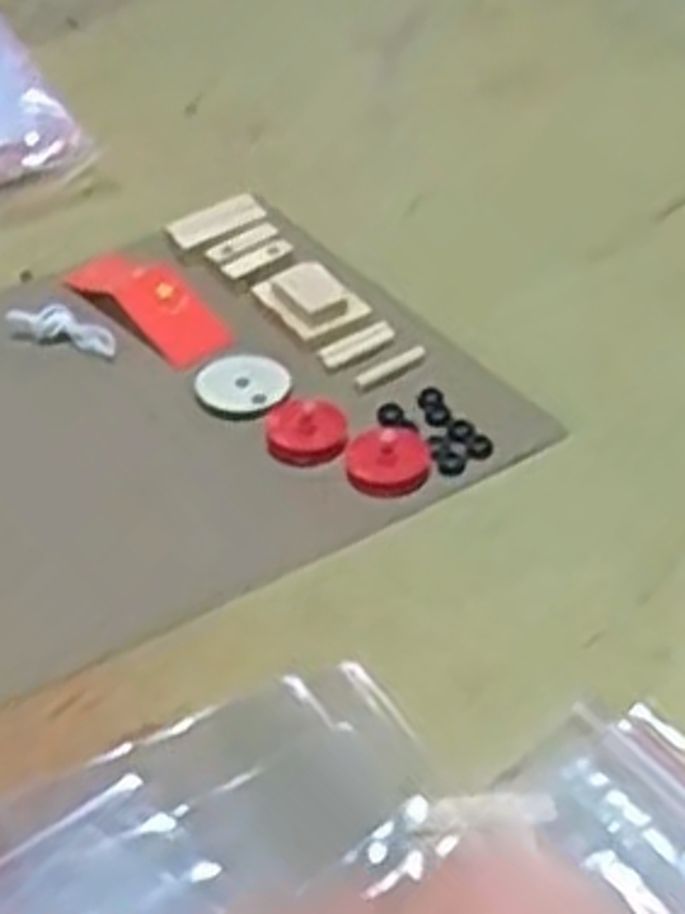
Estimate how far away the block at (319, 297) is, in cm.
61.9
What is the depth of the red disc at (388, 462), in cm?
54.5
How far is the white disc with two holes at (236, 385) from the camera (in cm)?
58.7
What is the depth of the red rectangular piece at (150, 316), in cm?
63.1
